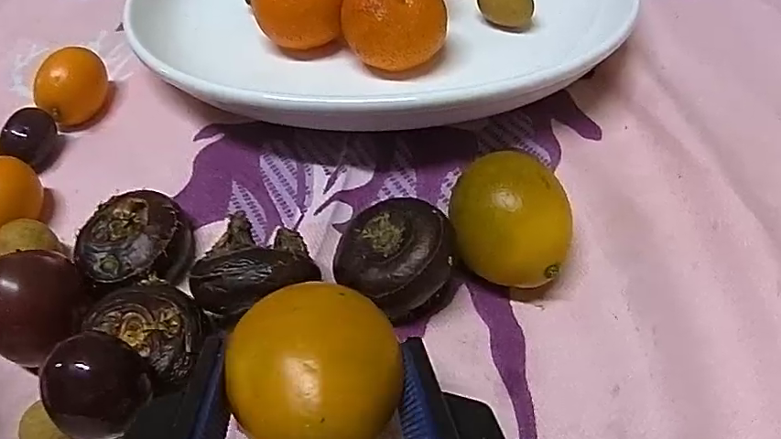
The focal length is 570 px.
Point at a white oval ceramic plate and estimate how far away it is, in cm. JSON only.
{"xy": [222, 65], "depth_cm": 25.6}
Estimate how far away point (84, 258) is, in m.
0.18
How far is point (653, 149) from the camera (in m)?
0.19
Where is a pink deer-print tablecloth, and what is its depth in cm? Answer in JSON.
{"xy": [771, 230], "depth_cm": 15.2}
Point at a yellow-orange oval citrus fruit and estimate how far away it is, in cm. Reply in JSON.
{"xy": [313, 378], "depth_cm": 10.1}
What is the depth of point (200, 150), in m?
0.22
